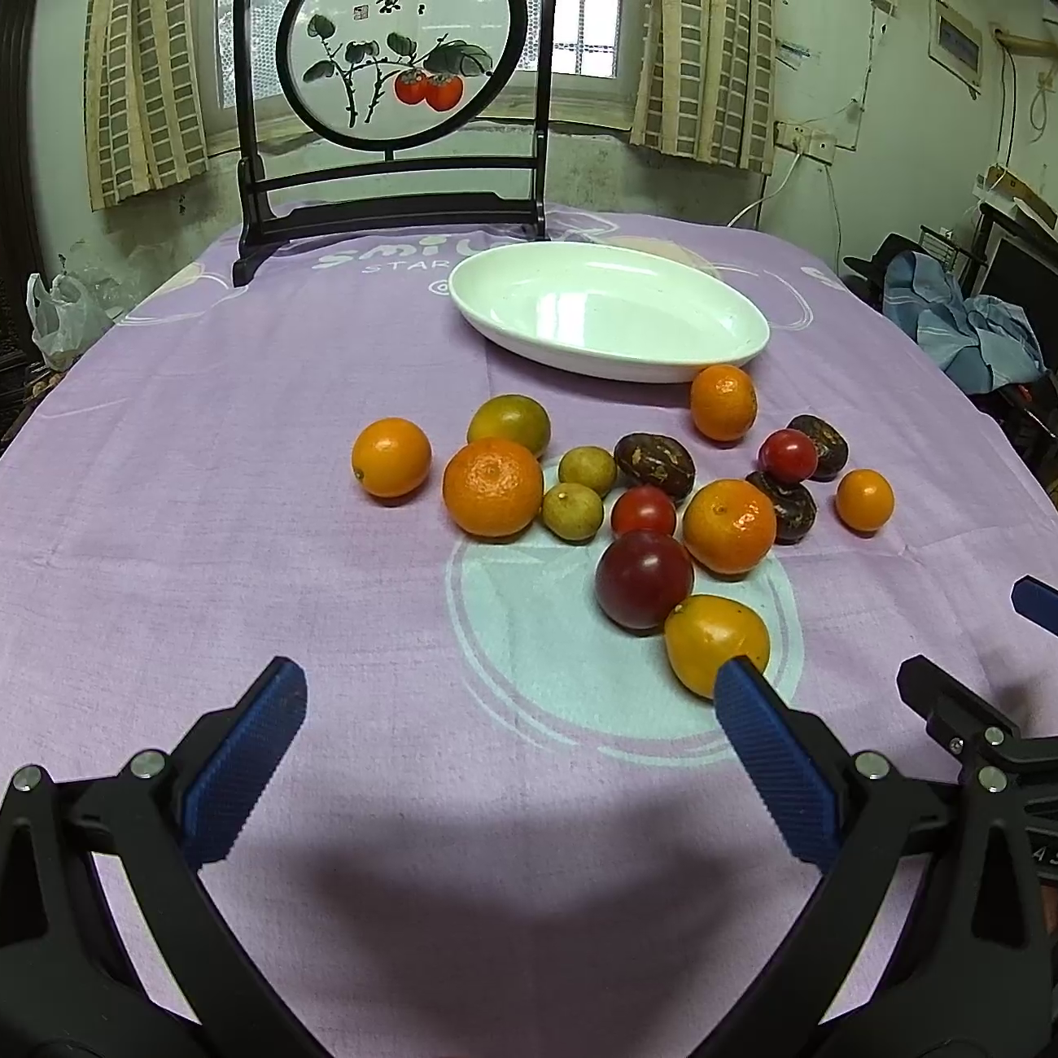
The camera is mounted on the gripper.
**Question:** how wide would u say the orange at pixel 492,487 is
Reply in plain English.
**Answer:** I'd say 4.3 cm.

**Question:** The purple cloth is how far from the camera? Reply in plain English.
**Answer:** Somewhere near 13.2 cm.

